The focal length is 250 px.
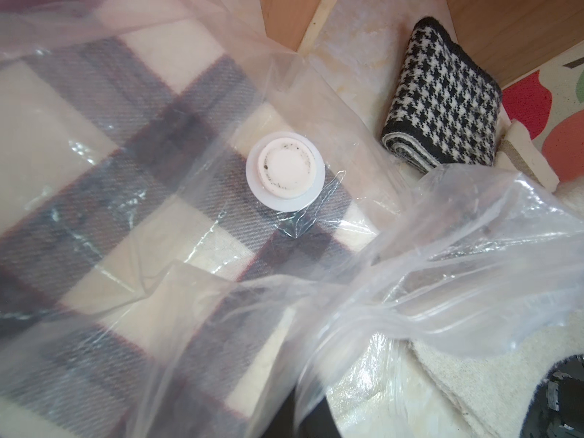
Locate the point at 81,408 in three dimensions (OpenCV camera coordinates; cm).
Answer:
(-11.7, 9.9, 14.0)

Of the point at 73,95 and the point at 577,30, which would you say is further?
the point at 577,30

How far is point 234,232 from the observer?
0.575 ft

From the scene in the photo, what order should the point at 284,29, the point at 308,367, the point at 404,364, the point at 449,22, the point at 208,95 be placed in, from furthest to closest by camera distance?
the point at 449,22 → the point at 404,364 → the point at 284,29 → the point at 208,95 → the point at 308,367

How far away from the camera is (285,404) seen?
0.065 meters

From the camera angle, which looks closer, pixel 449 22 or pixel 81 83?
pixel 81 83

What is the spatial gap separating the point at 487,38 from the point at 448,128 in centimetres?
21.5

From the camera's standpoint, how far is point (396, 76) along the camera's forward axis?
359 mm

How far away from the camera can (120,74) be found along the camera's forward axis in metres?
0.139

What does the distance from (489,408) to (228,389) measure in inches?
13.78

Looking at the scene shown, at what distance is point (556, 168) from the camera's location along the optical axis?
1.591ft

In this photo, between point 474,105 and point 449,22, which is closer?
point 474,105

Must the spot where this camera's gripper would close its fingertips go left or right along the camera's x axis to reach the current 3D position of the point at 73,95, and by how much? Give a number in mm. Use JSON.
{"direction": "left", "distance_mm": 115}

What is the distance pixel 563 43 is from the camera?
0.318 metres

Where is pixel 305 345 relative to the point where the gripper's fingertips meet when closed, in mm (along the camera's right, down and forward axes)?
(3, -4, -2)

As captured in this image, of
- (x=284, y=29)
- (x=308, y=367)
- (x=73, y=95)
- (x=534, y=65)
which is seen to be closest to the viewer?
(x=308, y=367)

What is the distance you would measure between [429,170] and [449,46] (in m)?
0.188

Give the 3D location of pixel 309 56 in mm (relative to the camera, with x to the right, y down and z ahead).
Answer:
(23, -192, 306)

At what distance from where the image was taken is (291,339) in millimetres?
99

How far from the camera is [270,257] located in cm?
18.3

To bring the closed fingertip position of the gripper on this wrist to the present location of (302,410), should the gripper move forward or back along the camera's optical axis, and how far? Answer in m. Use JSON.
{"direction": "back", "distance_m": 0.032}

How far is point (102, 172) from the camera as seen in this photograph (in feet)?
0.430

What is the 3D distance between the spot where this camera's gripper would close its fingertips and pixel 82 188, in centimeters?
13.0

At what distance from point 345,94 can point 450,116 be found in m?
0.149

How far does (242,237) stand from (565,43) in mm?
486

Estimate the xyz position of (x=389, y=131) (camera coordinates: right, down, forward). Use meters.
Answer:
(0.120, -0.101, 0.297)
